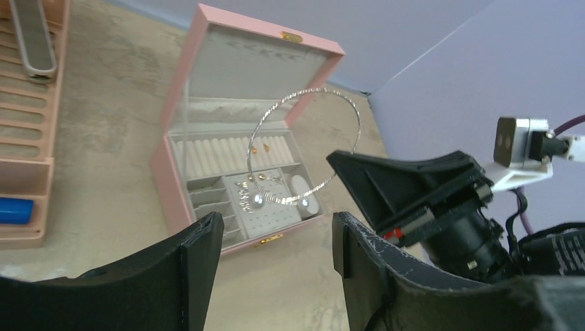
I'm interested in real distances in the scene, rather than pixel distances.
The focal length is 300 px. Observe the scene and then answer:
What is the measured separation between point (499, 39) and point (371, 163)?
0.737m

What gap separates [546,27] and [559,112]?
0.205 metres

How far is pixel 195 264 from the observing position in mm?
103

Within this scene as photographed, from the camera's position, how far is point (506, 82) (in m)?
0.731

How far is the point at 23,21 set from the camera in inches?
14.49

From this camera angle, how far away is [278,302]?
47.6cm

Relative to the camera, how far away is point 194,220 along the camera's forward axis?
35.8 cm

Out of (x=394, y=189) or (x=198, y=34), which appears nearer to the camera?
(x=394, y=189)

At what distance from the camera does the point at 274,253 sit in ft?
1.677

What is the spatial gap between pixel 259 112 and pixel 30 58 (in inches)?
11.61

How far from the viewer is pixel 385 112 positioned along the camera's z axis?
3.268 feet

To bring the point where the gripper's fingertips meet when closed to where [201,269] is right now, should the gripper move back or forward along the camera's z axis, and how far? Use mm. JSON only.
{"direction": "back", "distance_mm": 38}

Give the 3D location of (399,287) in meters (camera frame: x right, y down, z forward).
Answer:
(0.022, 0.026, 0.064)

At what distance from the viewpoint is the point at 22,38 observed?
1.189 feet

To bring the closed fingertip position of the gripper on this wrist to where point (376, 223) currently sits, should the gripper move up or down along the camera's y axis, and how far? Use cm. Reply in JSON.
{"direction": "down", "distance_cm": 2.4}

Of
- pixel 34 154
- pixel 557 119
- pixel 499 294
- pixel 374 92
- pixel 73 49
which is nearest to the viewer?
pixel 499 294

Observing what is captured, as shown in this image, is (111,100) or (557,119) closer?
(111,100)

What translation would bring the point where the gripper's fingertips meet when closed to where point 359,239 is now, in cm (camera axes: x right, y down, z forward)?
(3.0, 0.0, -4.3)

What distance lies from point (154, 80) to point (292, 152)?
268 millimetres

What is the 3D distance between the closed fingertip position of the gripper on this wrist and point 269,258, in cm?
37.6

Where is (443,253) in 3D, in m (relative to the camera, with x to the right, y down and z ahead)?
(0.124, 0.072, 0.250)

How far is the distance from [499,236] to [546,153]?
0.077m

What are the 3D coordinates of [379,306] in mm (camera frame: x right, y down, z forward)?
(22, 37, 78)

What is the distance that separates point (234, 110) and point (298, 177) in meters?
0.151

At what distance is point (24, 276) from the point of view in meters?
0.308

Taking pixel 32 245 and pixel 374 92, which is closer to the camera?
pixel 32 245

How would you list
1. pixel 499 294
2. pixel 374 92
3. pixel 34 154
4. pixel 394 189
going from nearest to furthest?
pixel 499 294 < pixel 394 189 < pixel 34 154 < pixel 374 92
